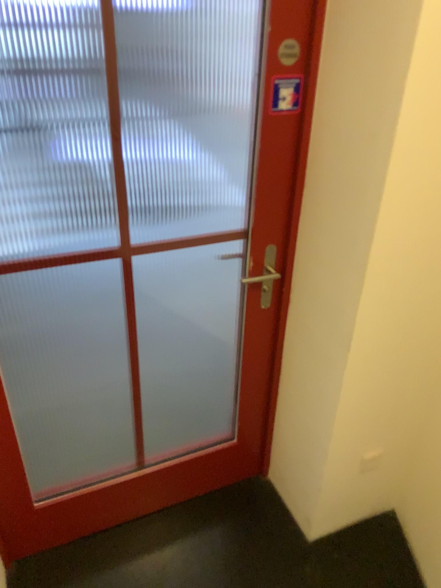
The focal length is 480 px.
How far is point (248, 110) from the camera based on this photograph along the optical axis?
1961 millimetres

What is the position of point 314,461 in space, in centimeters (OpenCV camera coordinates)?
(32, 59, 162)

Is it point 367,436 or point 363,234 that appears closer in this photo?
point 363,234

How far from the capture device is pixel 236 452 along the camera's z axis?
6.21ft

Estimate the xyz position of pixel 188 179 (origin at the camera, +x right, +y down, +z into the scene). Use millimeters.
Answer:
(-164, -570, 2525)

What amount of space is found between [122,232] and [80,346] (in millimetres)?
1593

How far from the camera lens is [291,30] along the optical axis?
119 cm

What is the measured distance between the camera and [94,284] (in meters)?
3.26

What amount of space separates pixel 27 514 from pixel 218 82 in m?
1.84

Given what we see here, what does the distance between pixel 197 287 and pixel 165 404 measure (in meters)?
0.71

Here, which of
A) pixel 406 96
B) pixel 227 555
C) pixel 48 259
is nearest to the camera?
pixel 406 96

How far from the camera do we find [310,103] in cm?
127

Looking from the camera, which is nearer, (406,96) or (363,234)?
(406,96)

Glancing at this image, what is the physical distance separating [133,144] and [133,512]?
185cm

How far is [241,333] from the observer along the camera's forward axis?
1.67 meters

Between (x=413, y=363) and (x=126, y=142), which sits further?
(x=126, y=142)

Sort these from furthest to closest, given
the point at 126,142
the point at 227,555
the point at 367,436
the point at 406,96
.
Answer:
the point at 126,142, the point at 227,555, the point at 367,436, the point at 406,96

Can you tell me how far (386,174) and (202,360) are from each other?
1841 mm

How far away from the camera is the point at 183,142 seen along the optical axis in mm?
2451

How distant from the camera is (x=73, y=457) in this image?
2074 mm

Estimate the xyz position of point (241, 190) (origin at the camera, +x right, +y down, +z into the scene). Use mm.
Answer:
(101, -451, 2234)

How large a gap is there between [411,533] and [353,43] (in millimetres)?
1617

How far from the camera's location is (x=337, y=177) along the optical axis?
4.04 ft
